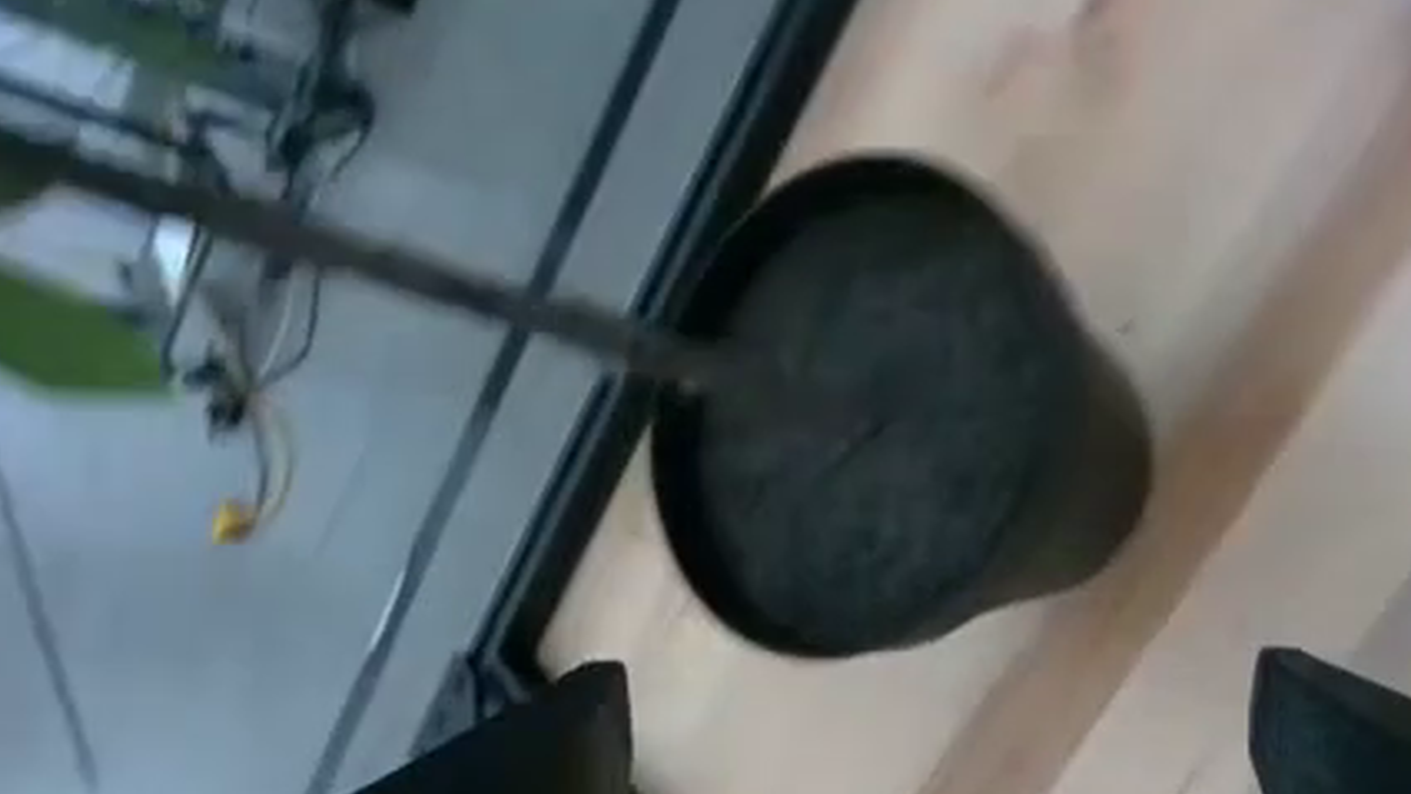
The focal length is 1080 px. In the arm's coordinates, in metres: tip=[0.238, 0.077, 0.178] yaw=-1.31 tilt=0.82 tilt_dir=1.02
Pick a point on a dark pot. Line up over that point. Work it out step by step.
Dark pot: at (891, 406)
Spot straight below the gripper: (1356, 724)
Gap right in the image ~ -0.081 m
Gap up in the image ~ 0.076 m
Image right, in the arm's axes = (cos(yaw), sin(yaw)) = (cos(-1.31), sin(-1.31)) = (0.258, -0.966)
Image up, in the arm's axes = (-sin(yaw), cos(yaw)) = (0.966, 0.258)
Move = gap right * image right + gap up * image up = -0.081 * (0.258, -0.966) + 0.076 * (0.966, 0.258) = (0.053, 0.098) m
New position = tip + move = (0.238, 0.077) + (0.053, 0.098) = (0.291, 0.175) m
Length of the move = sqrt(0.053**2 + 0.098**2) = 0.111 m
Lined up before moving (within 0.02 m)? 0.111 >= 0.02, so no
